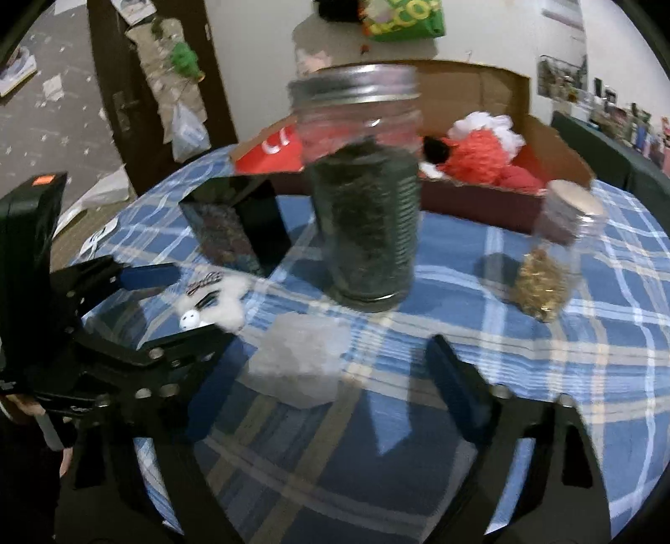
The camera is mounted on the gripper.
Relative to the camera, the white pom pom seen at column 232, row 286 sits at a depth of 17 cm.
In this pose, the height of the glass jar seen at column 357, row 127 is 12 cm.
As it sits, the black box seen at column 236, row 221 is 6 cm tall.
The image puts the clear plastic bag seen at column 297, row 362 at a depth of 13 cm.
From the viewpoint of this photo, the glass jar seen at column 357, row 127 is 9 cm away.
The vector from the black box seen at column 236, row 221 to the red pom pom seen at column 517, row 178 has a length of 25 cm.
